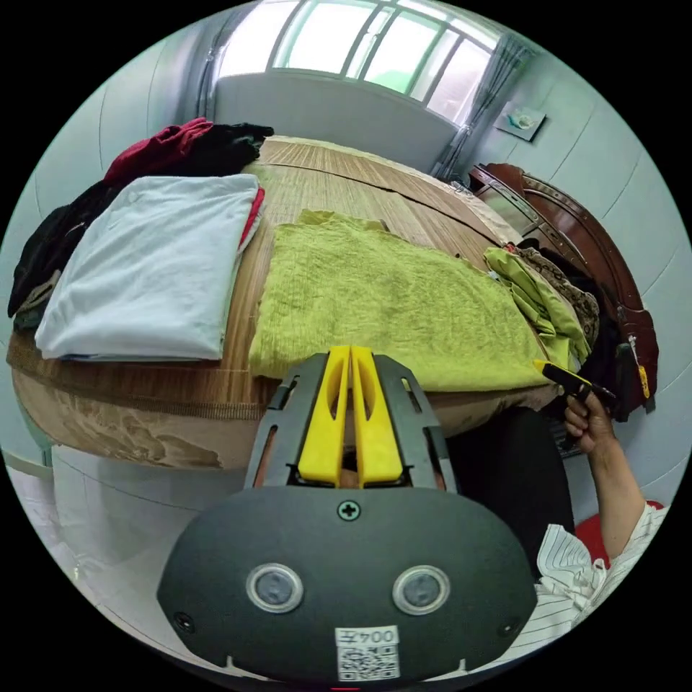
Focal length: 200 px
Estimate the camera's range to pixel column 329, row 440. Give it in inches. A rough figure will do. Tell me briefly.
Around 3 inches.
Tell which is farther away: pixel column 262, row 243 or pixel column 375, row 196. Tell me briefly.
Pixel column 375, row 196 is further away.
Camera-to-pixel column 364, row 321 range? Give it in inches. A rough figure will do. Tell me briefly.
10 inches, roughly.
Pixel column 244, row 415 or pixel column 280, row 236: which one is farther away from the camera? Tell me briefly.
The farther one is pixel column 280, row 236.
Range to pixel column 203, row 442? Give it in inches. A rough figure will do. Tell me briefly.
Maybe 8 inches.
